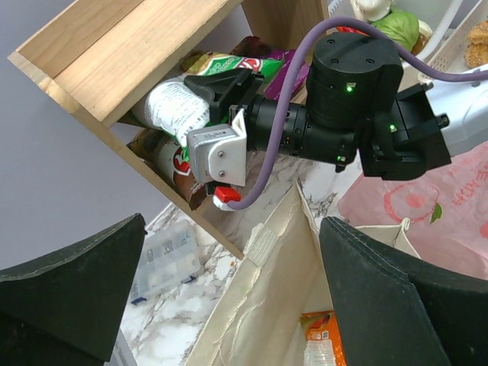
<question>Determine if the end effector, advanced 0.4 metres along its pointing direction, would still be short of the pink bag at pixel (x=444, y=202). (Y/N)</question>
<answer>N</answer>
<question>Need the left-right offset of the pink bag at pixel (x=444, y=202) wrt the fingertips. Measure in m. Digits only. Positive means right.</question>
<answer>0.279</answer>
